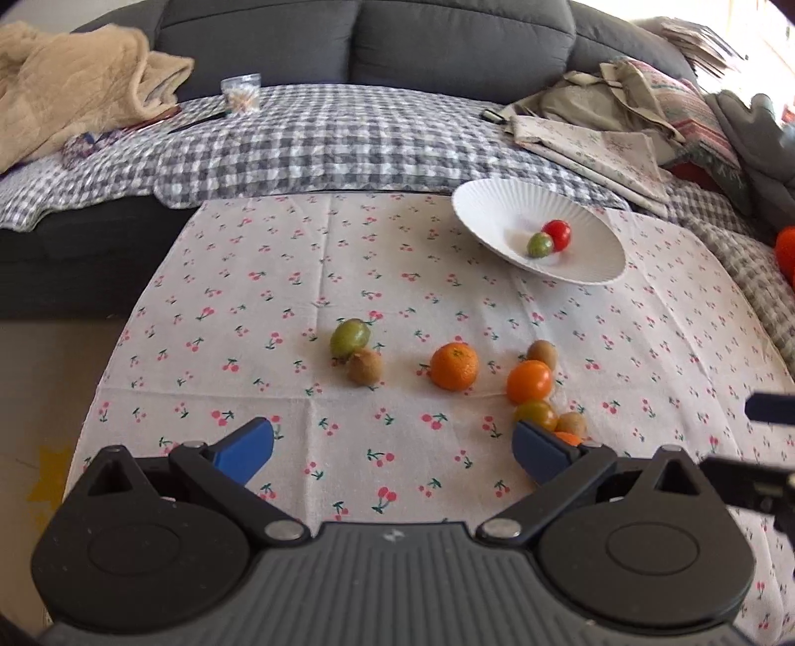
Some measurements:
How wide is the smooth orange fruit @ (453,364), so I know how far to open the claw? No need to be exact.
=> approx. 4 cm
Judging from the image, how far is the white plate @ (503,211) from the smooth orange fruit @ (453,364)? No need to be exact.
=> approx. 26 cm
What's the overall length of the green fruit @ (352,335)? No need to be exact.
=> approx. 3 cm
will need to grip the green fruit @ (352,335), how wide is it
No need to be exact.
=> approx. 2 cm
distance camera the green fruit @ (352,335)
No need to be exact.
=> approx. 28 cm
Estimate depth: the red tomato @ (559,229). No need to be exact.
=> approx. 39 cm
